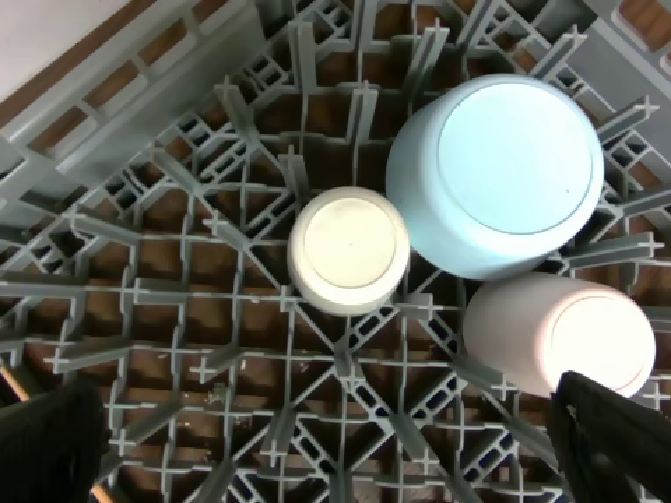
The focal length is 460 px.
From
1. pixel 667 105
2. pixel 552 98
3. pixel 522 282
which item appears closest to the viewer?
pixel 552 98

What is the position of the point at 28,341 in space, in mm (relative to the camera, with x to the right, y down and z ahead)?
(-214, 63, 306)

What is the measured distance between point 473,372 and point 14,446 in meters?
0.246

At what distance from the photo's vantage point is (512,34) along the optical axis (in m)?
0.336

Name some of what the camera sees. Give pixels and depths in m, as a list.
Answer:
- small pale blue bowl (494,173): 0.234 m

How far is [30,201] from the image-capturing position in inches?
11.19

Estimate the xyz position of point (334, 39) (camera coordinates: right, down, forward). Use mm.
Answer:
(-1, -154, 329)

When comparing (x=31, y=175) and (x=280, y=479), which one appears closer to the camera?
(x=31, y=175)

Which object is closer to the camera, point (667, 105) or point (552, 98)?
point (552, 98)

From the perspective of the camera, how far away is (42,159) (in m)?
0.262

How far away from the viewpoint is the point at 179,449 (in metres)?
0.304

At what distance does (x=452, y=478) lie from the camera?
290mm

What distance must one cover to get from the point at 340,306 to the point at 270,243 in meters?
0.101

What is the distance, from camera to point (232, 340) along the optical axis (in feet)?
1.013

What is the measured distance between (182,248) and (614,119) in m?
0.283

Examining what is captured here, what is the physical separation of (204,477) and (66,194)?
216 millimetres

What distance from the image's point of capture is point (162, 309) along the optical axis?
1.028 ft

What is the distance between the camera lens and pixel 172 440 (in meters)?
0.298
